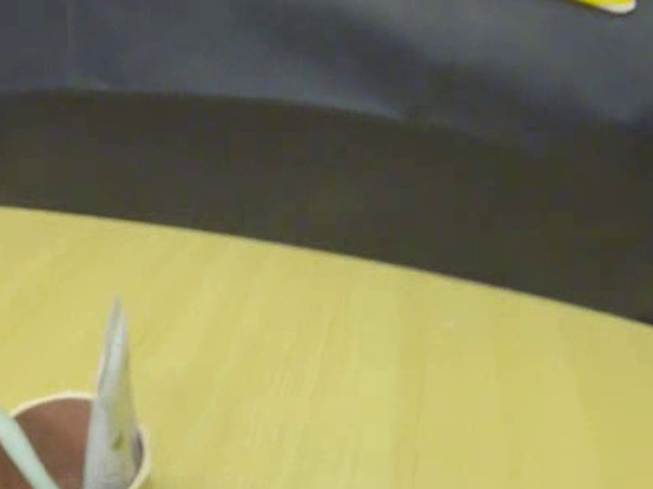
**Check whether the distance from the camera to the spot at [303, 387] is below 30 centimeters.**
No

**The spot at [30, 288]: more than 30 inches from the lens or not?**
No

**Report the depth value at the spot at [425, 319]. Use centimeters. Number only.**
50

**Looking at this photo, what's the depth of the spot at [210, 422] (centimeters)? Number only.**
34

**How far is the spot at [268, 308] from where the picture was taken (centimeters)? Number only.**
47

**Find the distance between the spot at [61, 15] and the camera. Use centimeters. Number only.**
43

